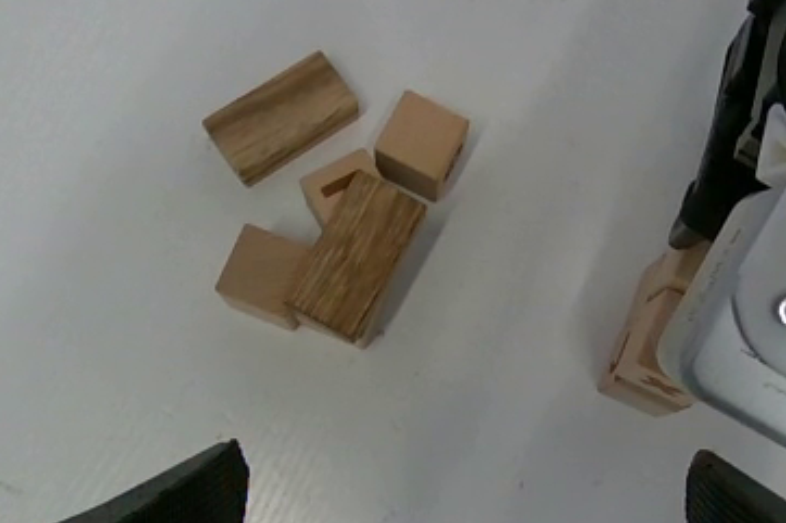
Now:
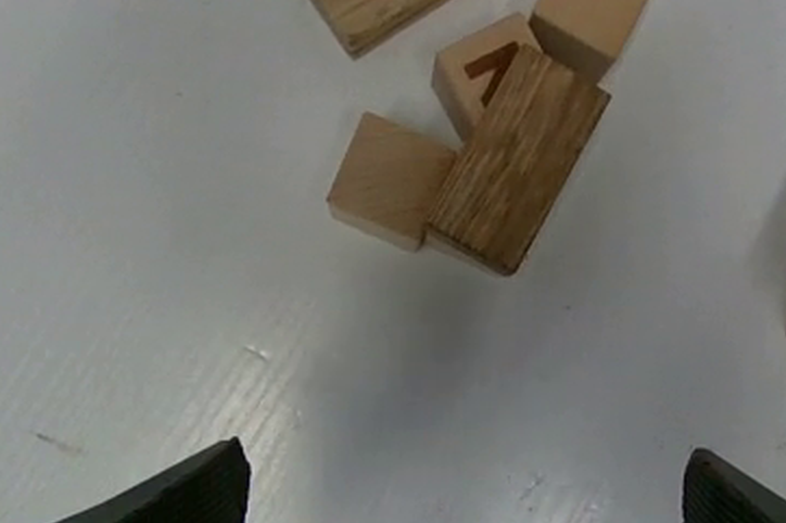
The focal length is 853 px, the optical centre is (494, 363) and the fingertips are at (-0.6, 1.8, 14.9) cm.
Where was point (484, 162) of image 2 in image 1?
[329, 256]
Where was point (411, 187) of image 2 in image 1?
[281, 278]
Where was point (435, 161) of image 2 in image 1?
[299, 259]
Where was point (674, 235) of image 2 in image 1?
[502, 315]
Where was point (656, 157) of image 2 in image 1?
[485, 255]
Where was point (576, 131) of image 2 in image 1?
[399, 231]
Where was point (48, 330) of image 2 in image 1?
[2, 396]
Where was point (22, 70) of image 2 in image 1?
out of view
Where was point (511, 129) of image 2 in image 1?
[349, 231]
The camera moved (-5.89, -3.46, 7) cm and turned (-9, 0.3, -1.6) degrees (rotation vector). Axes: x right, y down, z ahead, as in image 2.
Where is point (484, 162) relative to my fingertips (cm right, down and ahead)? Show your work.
Match in image 1: (329, 256)
Lens distortion: small
Corrected for the turn = (329, 256) rotated by (9, -0.3, 1.6) degrees = (324, 111)
Disparity in x = 324 - 484 = -160 px
Pixels from centre = 324 - 494 = -170 px
Depth = (focal length × move right - pixels from centre × move ahead) / disparity = (853 × (-5.89) - (-170) × 7) / (-160) = (-5024.17 - (-1190)) / (-160) = -3834.17 / (-160) = 24.0 cm
Right of the camera = (x - centre x) × depth / focal length = (484 - 494) × 24.0 / 853 = -0.3 cm
Down from the camera = (y - centre y) × depth / focal length = (162 - 363) × 24.0 / 853 = -5.7 cm
Offset = (right, down, depth) - fingertips = (-0.3, -5.7, 24.0) - (-0.6, 1.8, 14.9) = (0.3, -7.5, 9.1) cm
Would closing now pinch that exact spot? no
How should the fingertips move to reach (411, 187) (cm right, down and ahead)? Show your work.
Match in image 1: (281, 278)
Lens distortion: small
Corrected for the turn = (281, 278) rotated by (9, -0.3, 1.6) degrees = (274, 133)
Disparity in x = 274 - 411 = -137 px
Pixels from centre = 274 - 494 = -220 px
Depth = (focal length × move right - pixels from centre × move ahead) / disparity = (853 × (-5.89) - (-220) × 7) / (-137) = (-5024.17 - (-1540)) / (-137) = -3484.17 / (-137) = 25.4 cm
Right of the camera = (x - centre x) × depth / focal length = (411 - 494) × 25.4 / 853 = -2.5 cm
Down from the camera = (y - centre y) × depth / focal length = (187 - 363) × 25.4 / 853 = -5.2 cm
Offset = (right, down, depth) - fingertips = (-2.5, -5.2, 25.4) - (-0.6, 1.8, 14.9) = (-1.9, -7.0, 10.5) cm
Would closing now pinch that exact spot? no
